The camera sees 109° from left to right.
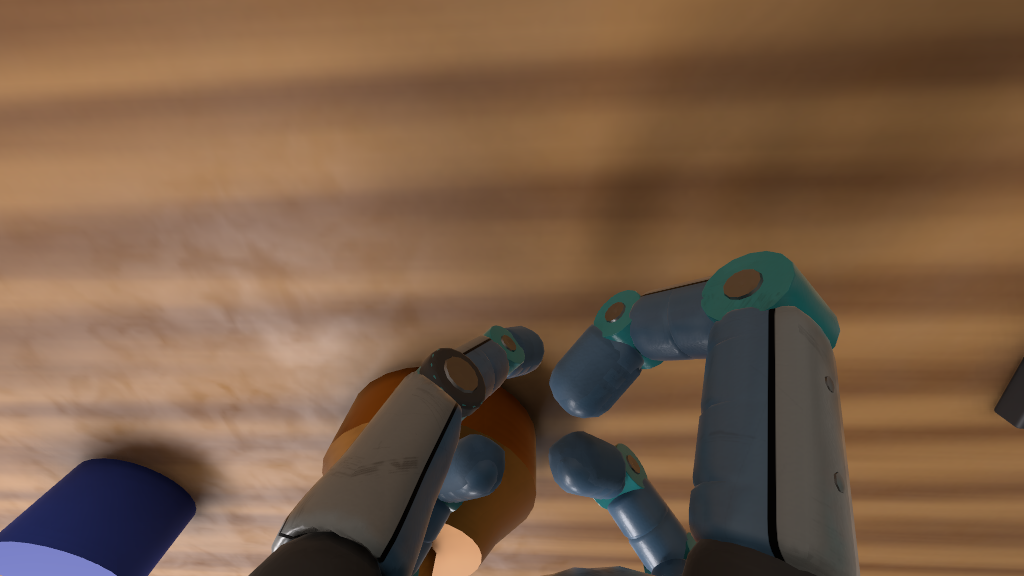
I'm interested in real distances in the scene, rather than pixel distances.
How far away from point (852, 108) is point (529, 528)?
28.5cm

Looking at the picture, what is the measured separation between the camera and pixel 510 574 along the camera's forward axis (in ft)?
0.970

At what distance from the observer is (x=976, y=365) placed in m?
0.169

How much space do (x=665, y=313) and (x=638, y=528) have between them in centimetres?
6.6

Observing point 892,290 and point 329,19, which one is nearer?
point 329,19

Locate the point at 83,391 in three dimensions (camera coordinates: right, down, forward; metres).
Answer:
(-0.245, 0.059, 0.210)

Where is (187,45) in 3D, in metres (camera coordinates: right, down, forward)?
(-0.107, -0.080, 0.121)

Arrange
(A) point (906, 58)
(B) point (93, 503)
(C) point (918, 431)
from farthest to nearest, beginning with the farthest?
(B) point (93, 503) > (C) point (918, 431) > (A) point (906, 58)

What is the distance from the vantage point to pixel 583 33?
0.372 ft

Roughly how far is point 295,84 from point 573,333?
0.144 m

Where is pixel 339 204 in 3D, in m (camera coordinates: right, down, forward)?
(-0.068, -0.033, 0.145)

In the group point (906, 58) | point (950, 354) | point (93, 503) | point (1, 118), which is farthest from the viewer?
point (93, 503)

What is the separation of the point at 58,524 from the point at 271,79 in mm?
283

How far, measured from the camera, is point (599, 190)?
0.138 metres

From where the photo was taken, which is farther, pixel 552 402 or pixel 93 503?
pixel 93 503

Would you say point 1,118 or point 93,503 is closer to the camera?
point 1,118

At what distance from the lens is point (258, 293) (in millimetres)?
169

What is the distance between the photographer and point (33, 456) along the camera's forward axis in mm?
245

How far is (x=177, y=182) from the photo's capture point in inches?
5.68

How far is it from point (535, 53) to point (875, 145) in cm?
12.0

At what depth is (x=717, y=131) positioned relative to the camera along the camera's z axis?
0.125 meters

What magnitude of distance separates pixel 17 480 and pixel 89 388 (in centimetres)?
14.8

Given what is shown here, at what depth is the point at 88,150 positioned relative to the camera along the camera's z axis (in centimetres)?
14.0
